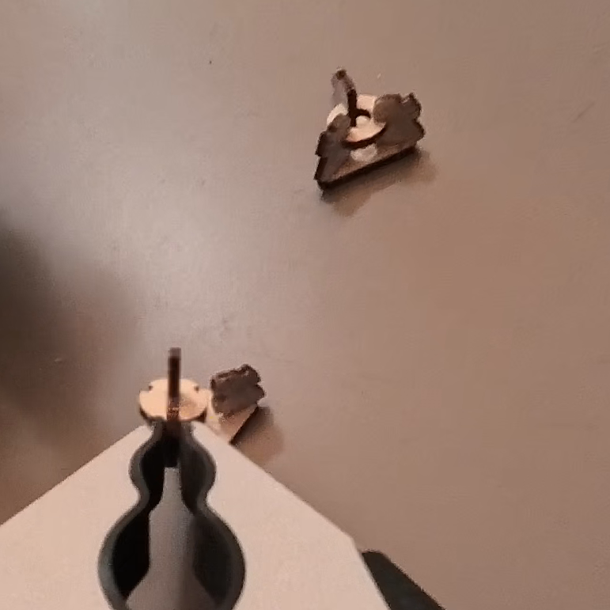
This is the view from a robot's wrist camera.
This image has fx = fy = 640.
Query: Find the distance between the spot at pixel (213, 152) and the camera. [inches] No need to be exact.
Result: roughly 9 in
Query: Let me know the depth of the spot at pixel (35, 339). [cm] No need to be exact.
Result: roughly 19 cm
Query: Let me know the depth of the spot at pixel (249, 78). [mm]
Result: roughly 245 mm
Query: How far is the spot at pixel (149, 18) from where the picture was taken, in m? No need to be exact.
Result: roughly 0.27 m
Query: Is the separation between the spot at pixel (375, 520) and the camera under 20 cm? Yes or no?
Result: yes
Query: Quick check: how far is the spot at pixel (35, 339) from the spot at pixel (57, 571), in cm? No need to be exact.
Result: roughly 13 cm
